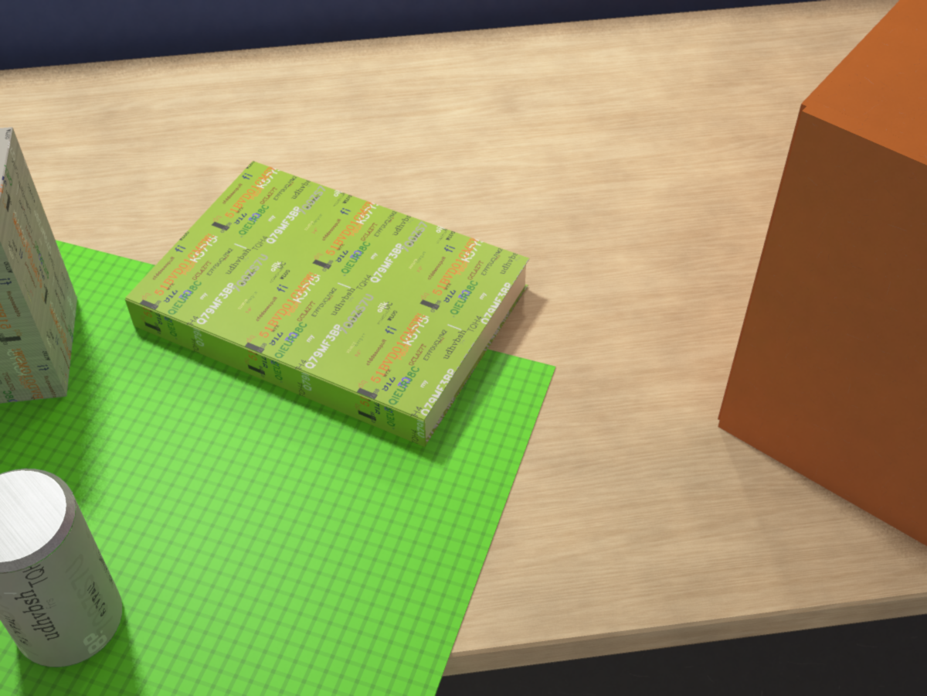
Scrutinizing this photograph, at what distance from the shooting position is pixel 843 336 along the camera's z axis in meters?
0.698

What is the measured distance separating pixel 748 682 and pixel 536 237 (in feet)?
2.865

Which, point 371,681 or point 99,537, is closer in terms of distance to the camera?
point 371,681

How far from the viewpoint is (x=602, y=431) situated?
827 millimetres

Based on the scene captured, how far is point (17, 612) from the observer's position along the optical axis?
2.158 feet

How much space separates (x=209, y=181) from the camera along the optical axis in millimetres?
997

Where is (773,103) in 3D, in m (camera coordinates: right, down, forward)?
(0.278, -0.219, 1.059)

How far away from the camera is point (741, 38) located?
1122mm

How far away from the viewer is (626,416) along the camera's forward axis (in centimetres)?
83.5

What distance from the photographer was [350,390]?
813mm

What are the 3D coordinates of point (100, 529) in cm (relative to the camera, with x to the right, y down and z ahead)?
(-23.8, 11.9, 77.7)

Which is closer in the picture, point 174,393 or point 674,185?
point 174,393

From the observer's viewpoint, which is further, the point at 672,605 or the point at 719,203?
the point at 719,203

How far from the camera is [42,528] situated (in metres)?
0.636

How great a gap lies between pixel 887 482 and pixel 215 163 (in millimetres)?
599

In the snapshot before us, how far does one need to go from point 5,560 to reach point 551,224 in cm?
50.7

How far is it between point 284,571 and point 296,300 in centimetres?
20.9

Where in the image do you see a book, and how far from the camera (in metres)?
(333, 298), 0.866 metres
